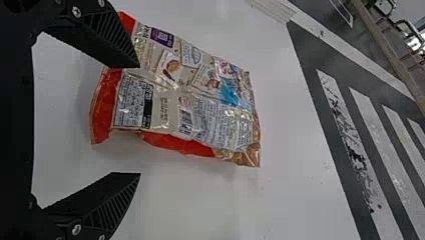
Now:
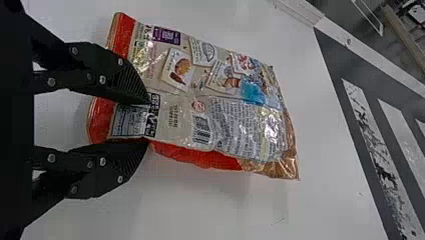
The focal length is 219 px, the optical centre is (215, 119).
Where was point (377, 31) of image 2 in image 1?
[347, 22]
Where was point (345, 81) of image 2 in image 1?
[319, 71]
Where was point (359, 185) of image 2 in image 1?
[324, 159]
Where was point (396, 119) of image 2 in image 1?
[365, 105]
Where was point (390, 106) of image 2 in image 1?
[359, 93]
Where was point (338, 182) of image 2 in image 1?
[306, 157]
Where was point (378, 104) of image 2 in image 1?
[349, 92]
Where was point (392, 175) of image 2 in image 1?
[361, 156]
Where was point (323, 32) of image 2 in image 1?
[298, 25]
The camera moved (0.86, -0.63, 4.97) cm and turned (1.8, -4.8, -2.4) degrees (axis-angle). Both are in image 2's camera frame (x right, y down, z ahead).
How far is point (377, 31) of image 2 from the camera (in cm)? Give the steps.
In image 1: (347, 22)
Lens distortion: small
Corrected for the turn = (347, 22) rotated by (-1.8, 4.8, 2.4) degrees = (375, 31)
Shift in x = 375 - 377 = -2 px, too small to triangulate
Depth: about 472.1 cm
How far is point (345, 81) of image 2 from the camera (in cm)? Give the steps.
In image 1: (319, 71)
Lens distortion: small
Corrected for the turn = (319, 71) rotated by (-1.8, 4.8, 2.4) degrees = (344, 81)
Shift in x = 344 - 345 = -1 px, too small to triangulate
Depth: about 252.2 cm
